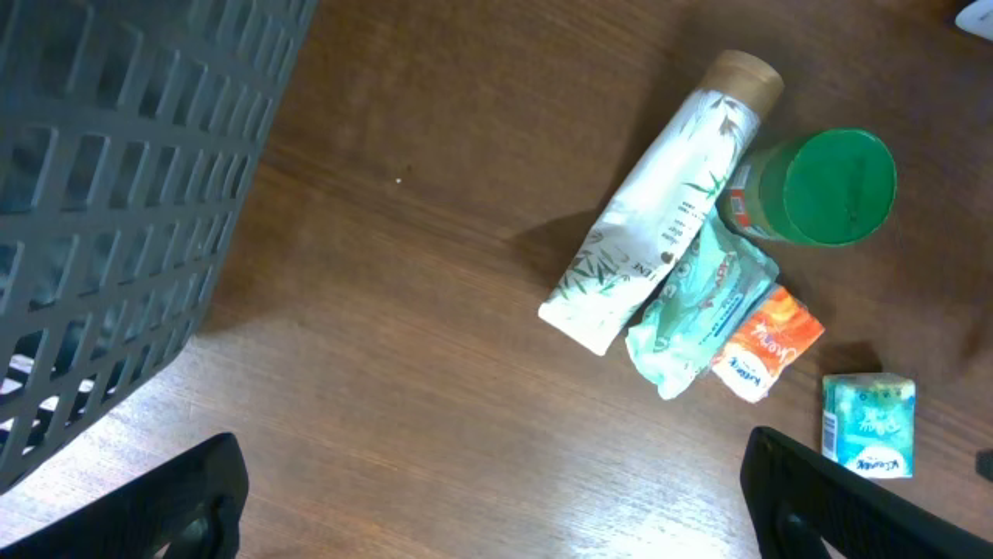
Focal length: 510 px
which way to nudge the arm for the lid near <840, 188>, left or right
right
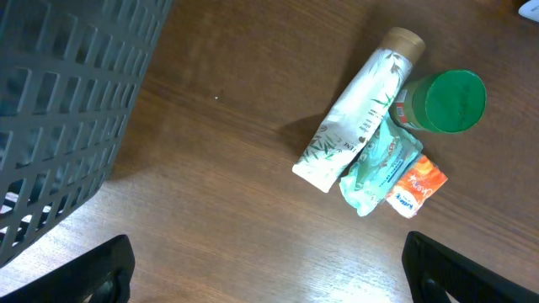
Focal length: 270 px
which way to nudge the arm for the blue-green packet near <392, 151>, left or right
right
